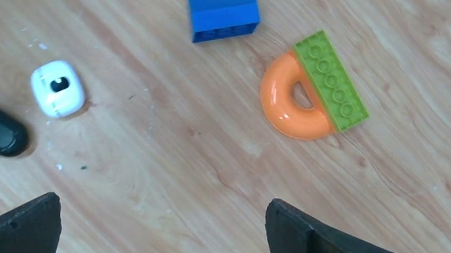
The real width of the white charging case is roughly 5cm.
